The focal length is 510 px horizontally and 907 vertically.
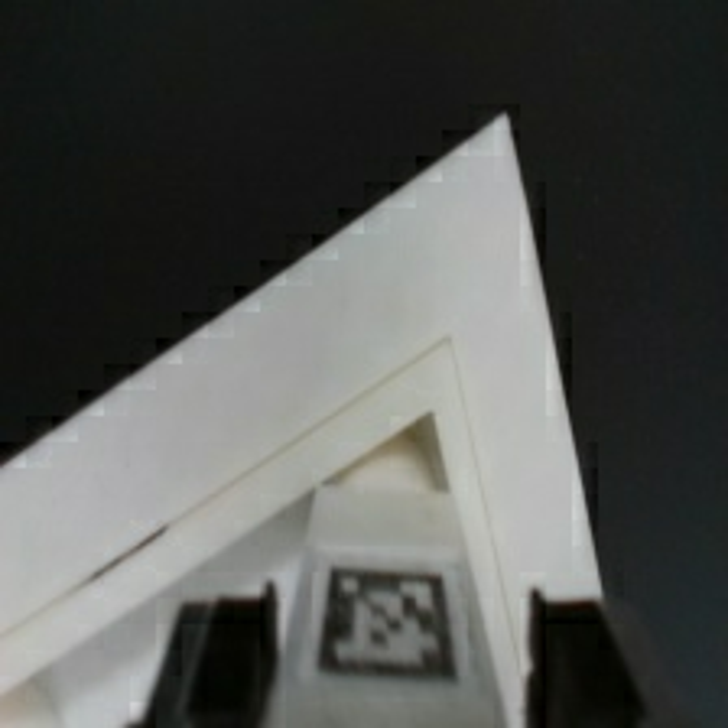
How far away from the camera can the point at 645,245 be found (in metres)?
0.135

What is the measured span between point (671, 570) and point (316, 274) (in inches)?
4.32

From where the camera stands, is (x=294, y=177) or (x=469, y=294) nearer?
(x=469, y=294)

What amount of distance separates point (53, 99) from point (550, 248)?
131 millimetres

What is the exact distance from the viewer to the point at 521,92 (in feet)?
0.433

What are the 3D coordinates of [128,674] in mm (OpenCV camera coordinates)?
(-68, 50, 146)

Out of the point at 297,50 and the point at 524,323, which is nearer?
the point at 524,323

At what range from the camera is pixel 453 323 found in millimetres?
108

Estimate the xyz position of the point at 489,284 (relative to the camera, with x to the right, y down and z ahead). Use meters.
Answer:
(0.025, -0.009, 0.107)

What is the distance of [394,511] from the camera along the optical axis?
9.0 cm

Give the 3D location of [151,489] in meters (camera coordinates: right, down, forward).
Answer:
(-0.048, 0.016, 0.113)

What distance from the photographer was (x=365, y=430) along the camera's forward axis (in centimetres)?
11.1

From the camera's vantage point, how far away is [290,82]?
0.133m

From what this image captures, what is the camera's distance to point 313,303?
0.109 meters

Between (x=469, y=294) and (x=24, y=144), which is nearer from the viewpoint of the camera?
(x=469, y=294)

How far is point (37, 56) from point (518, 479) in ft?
0.438

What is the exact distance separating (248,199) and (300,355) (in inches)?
1.52

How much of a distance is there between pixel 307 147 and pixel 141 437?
57 millimetres

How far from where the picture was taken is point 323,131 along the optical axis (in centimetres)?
13.4

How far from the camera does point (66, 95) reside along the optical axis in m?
0.133

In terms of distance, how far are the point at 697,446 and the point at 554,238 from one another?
0.051 meters
